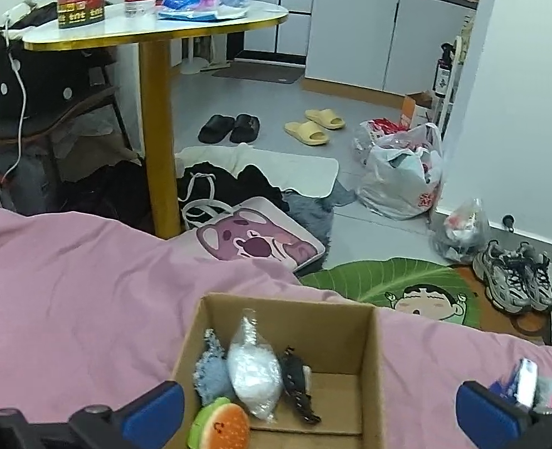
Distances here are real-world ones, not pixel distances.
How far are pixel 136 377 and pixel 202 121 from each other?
5.933 feet

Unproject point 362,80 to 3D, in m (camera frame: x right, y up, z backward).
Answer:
(0.490, 0.869, -2.328)

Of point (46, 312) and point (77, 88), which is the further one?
point (77, 88)

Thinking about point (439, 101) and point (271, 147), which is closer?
point (439, 101)

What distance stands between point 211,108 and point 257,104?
9.93 inches

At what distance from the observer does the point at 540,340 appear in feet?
3.190

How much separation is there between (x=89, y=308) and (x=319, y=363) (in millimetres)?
264

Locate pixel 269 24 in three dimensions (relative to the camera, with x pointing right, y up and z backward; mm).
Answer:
(-20, 360, -681)

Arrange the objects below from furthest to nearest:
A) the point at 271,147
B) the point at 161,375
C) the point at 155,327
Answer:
the point at 271,147 → the point at 155,327 → the point at 161,375

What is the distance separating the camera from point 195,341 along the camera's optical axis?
0.327 meters

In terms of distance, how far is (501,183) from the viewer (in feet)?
3.964

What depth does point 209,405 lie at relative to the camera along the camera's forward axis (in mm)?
311

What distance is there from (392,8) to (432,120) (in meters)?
0.927

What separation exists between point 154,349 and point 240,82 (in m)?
2.401

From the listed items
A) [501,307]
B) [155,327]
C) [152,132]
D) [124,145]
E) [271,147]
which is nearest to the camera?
[155,327]

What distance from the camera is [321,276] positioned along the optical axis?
1137 millimetres

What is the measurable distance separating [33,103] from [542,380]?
128.4 centimetres

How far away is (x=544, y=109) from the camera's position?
3.363 ft

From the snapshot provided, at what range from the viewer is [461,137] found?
1.181 metres

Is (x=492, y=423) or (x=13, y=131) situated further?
(x=13, y=131)

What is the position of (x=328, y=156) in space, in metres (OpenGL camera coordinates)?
(0.216, 0.290, -1.726)

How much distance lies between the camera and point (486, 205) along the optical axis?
50.00 inches

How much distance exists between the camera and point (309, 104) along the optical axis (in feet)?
7.368
